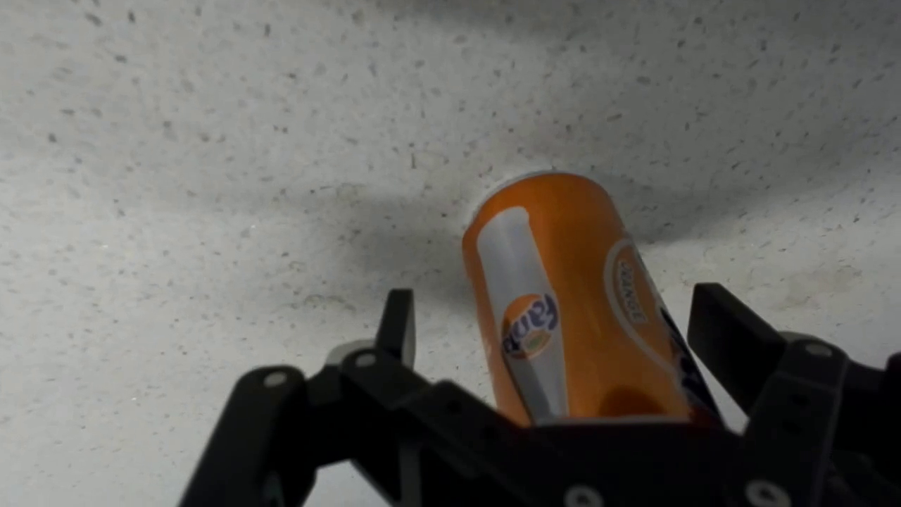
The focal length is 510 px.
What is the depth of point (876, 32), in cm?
15.3
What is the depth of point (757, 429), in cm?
8.1
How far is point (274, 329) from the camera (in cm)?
22.1
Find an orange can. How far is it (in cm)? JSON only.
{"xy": [563, 281], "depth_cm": 14.8}
